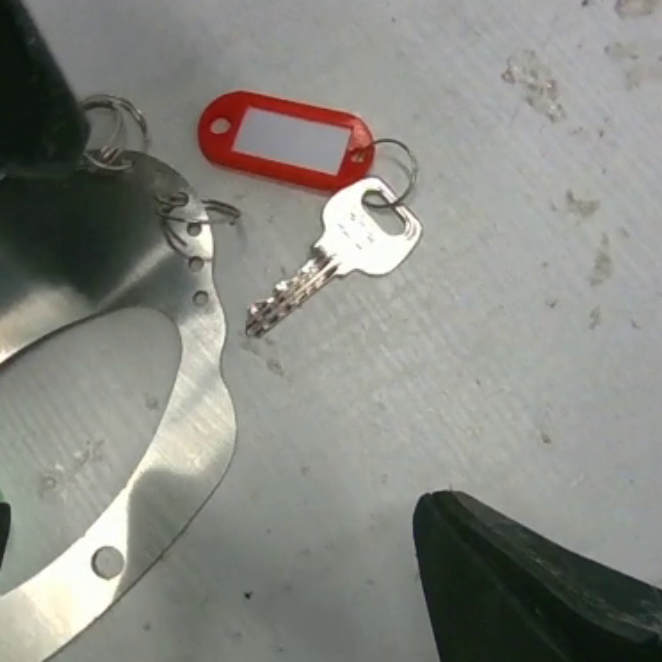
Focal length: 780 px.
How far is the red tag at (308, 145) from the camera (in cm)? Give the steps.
Actual span ≈ 4.8 cm
Endpoints: (200, 122), (371, 159)
Apparent span = √((371 - 200)² + (159 - 122)²) = 175 px
Depth = focal length · actual span / apparent span = 780 · 4.8 / 175 = 21.4 cm
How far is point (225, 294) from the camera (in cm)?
20.9
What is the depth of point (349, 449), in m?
0.20
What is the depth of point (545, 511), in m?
0.19
